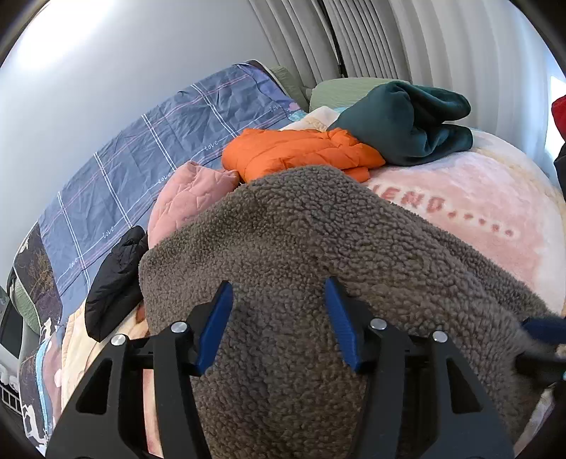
Operator: How far does the camera sit from the spot at pixel (396, 261)?
Robot: About 5 inches.
Operator: 10 inches: is the spot at pixel (130, 227) farther than that from the camera? Return a boolean.
Robot: True
Operator: Distance between the spot at pixel (397, 85) and the spot at pixel (261, 96) please
Robot: My estimate is 36 inches.
Operator: Please compute the straight-line distance between the spot at pixel (189, 352) and the spot at pixel (239, 322).
Robot: approx 2 inches
Operator: What depth does the camera see the spot at pixel (397, 85) at?
Robot: It's 10 inches away.
Operator: distance camera the spot at pixel (239, 322)
Robot: The camera is 5 inches from the spot at pixel (239, 322).
